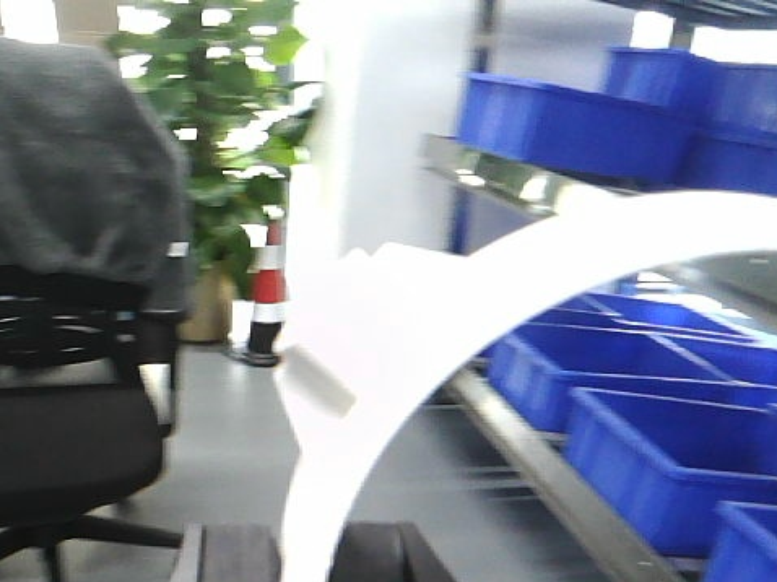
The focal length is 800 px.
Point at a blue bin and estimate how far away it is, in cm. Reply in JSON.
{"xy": [662, 459], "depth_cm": 132.0}
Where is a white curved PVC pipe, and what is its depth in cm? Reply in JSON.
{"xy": [373, 321], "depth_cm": 12.0}
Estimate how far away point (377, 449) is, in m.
0.093
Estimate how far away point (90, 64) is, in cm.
158.2
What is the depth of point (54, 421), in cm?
167.5
